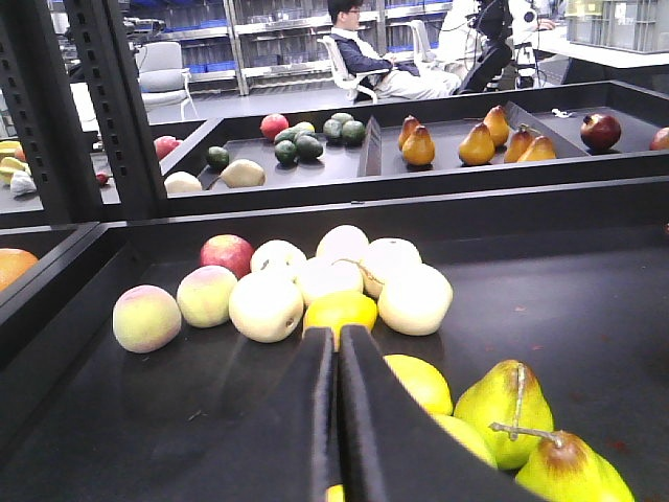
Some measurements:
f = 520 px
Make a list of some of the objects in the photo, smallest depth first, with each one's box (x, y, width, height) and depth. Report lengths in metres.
- green pear: [515, 431, 120, 71]; 0.319 m
- green pear: [454, 360, 100, 110]; 0.389 m
- yellow lemon: [384, 353, 69, 62]; 0.439 m
- yellow lemon: [303, 291, 74, 59]; 0.556 m
- pale yellow apple: [112, 284, 70, 69]; 0.592 m
- pale yellow apple: [177, 266, 60, 62]; 0.626 m
- red apple: [200, 234, 54, 45]; 0.711 m
- brown orange pear: [517, 136, 40, 26]; 0.952 m
- red apple: [649, 127, 20, 24]; 0.966 m
- brown orange pear: [504, 124, 30, 39]; 1.014 m
- red apple: [580, 113, 41, 39]; 1.092 m
- brown orange pear: [458, 122, 37, 44]; 1.106 m
- brown orange pear: [401, 126, 34, 39]; 1.134 m
- brown orange pear: [483, 106, 27, 41]; 1.198 m
- brown orange pear: [398, 115, 22, 36]; 1.207 m
- red apple: [260, 113, 29, 28]; 1.478 m

